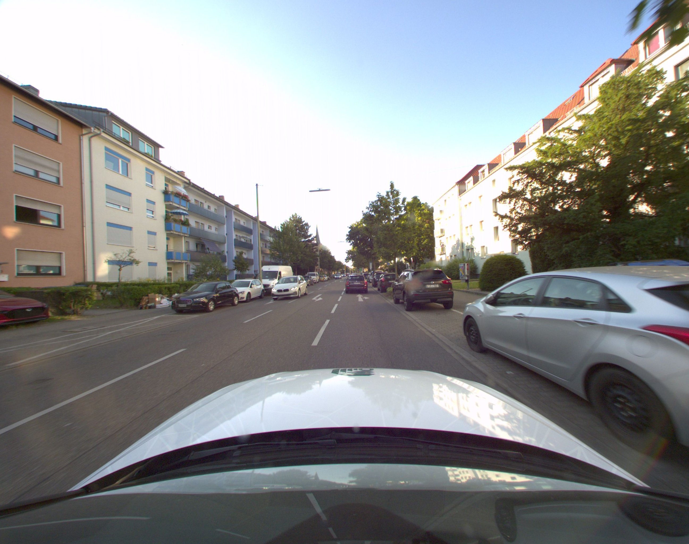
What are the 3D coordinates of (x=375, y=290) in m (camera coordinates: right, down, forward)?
(2.28, 1.75, 22.15)

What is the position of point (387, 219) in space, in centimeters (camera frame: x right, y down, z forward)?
(234, -312, 1596)

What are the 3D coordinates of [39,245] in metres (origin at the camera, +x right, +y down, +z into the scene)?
(-18.36, -1.45, 15.27)

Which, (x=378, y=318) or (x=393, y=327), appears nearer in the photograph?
(x=393, y=327)

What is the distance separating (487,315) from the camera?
421 centimetres

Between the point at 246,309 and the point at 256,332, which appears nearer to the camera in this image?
the point at 256,332

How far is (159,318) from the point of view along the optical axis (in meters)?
10.6

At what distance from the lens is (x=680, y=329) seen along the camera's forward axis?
1.81 metres

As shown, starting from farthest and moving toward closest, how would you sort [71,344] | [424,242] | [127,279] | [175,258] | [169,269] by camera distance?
[424,242] > [169,269] > [175,258] > [127,279] > [71,344]

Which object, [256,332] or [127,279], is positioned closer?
[256,332]

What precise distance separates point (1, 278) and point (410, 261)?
51.7 metres

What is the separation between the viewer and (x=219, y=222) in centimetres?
3626

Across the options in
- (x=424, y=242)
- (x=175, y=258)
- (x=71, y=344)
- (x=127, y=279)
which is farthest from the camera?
(x=424, y=242)

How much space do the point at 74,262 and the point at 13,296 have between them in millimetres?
9991

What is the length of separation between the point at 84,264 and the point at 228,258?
22037 mm

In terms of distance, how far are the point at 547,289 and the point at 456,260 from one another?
2854 cm

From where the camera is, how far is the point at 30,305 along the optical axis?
885 centimetres

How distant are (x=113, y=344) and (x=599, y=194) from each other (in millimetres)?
15478

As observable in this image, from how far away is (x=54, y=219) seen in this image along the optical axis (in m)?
17.9

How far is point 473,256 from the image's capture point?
31016 mm

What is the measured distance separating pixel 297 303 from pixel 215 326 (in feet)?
18.6

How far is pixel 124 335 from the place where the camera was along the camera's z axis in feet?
24.4

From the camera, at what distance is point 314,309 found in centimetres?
1090
